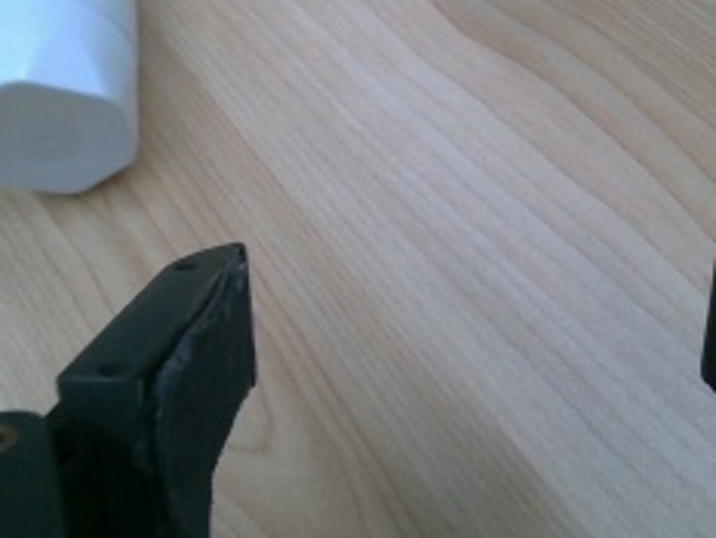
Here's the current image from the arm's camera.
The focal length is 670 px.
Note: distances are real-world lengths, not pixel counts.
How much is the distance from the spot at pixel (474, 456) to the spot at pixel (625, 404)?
Around 3.6 centimeters, point to point.

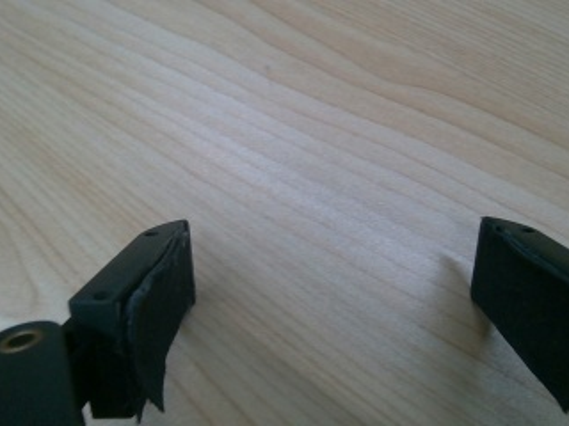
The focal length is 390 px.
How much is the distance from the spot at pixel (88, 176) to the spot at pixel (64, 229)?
Around 1.8 centimeters, point to point.

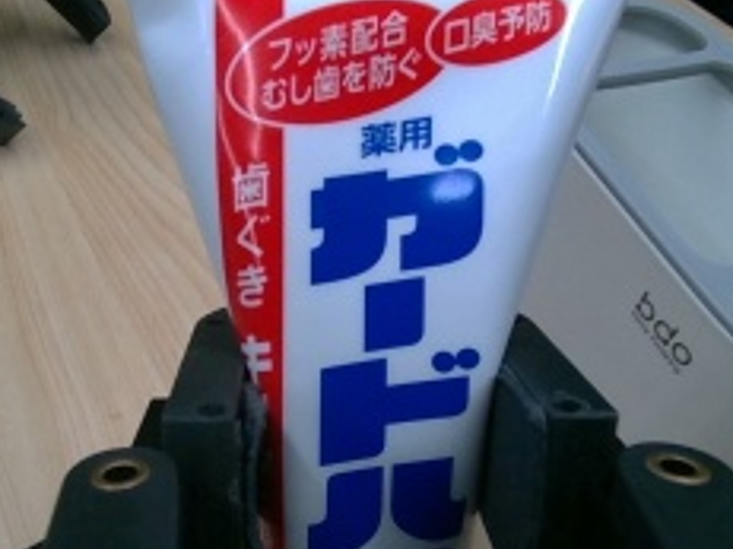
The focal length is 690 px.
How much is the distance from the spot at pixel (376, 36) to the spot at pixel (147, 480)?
Around 4.8 centimeters, point to point.

